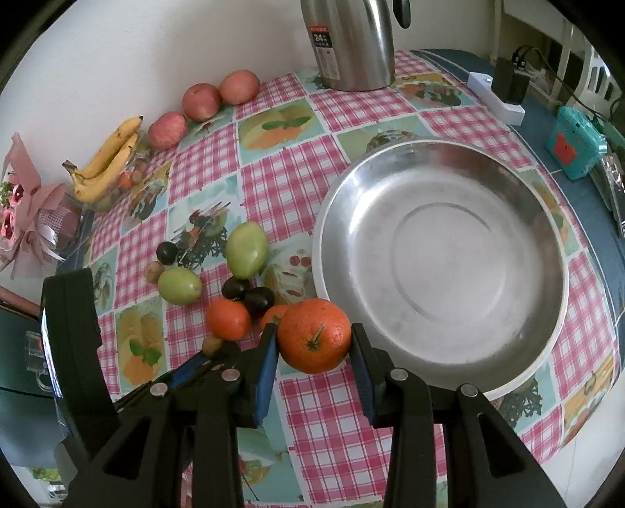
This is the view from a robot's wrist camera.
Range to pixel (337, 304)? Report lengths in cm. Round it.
17 cm.
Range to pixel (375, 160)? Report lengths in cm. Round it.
20 cm.
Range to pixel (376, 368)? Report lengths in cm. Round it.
8 cm.
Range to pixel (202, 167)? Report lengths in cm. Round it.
30 cm.
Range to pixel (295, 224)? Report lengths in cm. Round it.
23 cm.
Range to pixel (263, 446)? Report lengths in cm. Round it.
17 cm.
